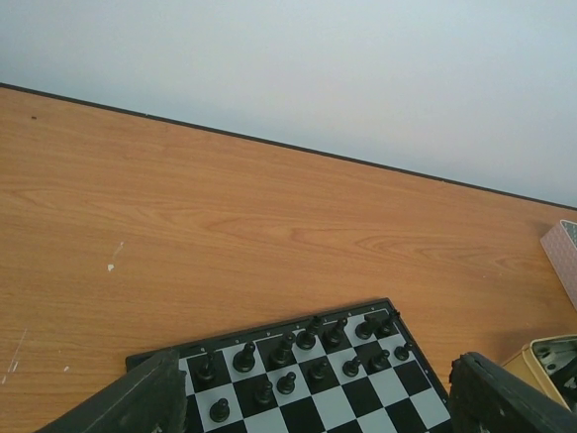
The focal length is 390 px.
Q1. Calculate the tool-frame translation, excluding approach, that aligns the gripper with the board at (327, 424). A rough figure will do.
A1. Right by 1 centimeter, down by 21 centimeters.

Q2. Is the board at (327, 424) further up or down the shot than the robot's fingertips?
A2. The board at (327, 424) is further down in the shot.

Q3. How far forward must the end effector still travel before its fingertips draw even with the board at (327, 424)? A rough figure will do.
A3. 16 centimeters.

